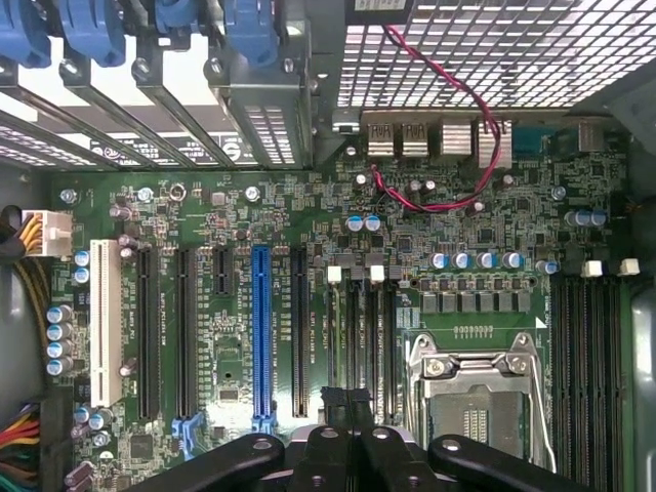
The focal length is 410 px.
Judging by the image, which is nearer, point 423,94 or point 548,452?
point 423,94

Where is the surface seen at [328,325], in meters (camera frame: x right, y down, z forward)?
(0.001, 0.041, 0.223)

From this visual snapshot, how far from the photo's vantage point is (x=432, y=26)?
120 millimetres

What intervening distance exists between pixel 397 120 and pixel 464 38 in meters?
0.073

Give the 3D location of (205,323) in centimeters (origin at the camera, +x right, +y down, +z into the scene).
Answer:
(-6.7, 4.0, 22.2)

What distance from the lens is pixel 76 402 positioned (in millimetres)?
217

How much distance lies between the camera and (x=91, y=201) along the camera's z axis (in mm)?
221

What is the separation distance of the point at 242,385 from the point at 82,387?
8.5 cm

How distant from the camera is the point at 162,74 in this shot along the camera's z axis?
11.6cm

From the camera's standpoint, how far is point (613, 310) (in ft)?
0.733

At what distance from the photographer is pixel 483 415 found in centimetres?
22.2

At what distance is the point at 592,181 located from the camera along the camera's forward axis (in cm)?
22.9

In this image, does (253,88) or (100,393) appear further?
(100,393)

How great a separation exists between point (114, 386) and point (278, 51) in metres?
0.189

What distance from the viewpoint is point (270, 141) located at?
17.2 centimetres

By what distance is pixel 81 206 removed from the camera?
0.221 metres

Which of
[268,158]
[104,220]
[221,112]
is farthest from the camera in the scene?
[104,220]

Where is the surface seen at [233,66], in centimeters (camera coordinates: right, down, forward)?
(-2.7, -5.2, 11.4)

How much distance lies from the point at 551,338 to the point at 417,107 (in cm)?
14.9

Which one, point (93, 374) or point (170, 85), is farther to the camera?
point (93, 374)

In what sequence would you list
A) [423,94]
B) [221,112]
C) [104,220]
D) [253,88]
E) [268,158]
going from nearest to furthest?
[253,88]
[221,112]
[423,94]
[268,158]
[104,220]

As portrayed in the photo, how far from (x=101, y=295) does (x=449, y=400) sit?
19.4 centimetres

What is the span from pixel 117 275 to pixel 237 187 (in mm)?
80
